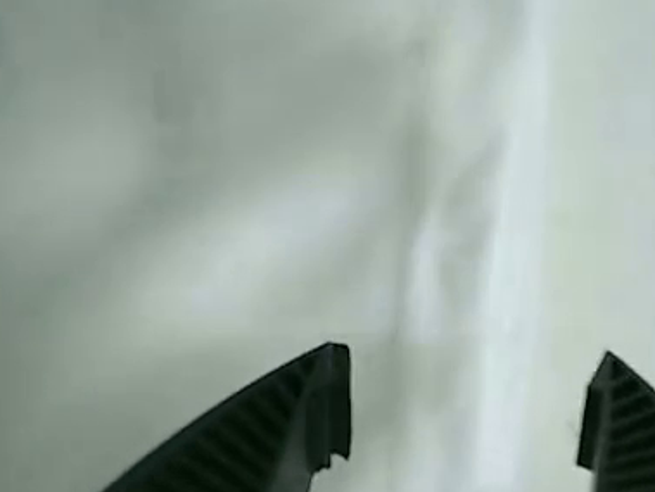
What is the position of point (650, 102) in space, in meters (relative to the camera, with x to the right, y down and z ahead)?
(0.070, -0.031, 0.165)

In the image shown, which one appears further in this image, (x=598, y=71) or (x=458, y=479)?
(x=458, y=479)

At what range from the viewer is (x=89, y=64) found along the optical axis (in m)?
0.180

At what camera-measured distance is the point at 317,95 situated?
0.175 metres

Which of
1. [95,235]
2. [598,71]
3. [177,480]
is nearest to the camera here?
[177,480]

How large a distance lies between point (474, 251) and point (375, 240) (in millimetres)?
23

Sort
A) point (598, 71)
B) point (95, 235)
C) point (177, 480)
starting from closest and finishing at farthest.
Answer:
point (177, 480) → point (598, 71) → point (95, 235)

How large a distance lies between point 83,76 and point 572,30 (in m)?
0.108

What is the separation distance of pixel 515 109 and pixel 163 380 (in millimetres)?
112

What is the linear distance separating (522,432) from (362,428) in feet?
0.137

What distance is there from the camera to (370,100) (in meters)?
0.174

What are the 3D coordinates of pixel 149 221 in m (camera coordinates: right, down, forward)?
(-0.042, -0.006, 0.191)

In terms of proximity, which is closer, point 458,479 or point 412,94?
point 412,94

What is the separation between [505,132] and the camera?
0.171 meters

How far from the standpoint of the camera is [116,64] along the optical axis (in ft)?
0.588

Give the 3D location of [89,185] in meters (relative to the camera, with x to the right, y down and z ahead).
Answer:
(-0.056, -0.014, 0.190)

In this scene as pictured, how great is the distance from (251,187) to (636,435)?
0.357ft

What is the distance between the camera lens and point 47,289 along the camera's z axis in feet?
0.661

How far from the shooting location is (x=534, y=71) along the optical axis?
0.545 feet

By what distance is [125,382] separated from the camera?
0.683ft

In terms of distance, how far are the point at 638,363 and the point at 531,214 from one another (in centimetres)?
4.8

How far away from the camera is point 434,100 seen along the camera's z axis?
17.1 centimetres
